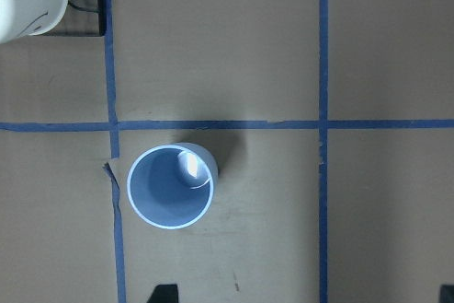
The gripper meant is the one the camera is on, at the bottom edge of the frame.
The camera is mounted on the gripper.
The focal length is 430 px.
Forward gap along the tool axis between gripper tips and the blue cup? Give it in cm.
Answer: 33.1 centimetres
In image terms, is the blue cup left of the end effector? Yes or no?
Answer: yes
